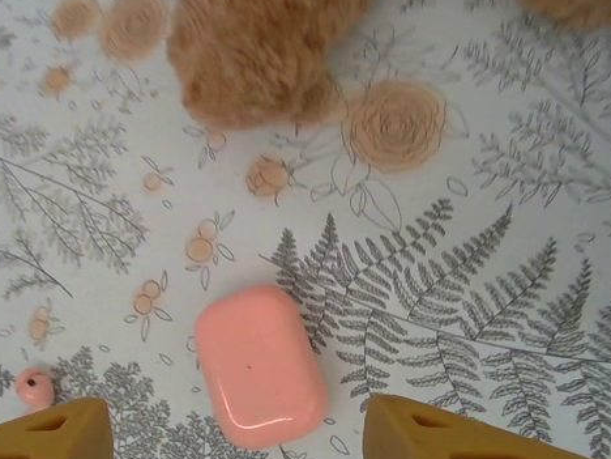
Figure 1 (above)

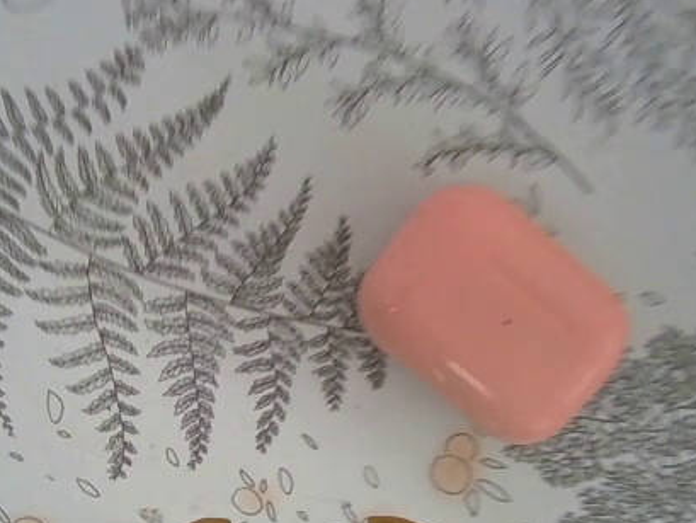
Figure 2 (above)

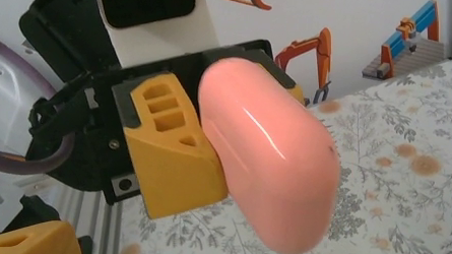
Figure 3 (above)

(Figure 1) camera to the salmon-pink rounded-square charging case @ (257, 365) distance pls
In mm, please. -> 193
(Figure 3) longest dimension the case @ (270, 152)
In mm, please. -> 59
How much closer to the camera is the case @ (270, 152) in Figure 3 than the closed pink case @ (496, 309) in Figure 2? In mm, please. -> 51
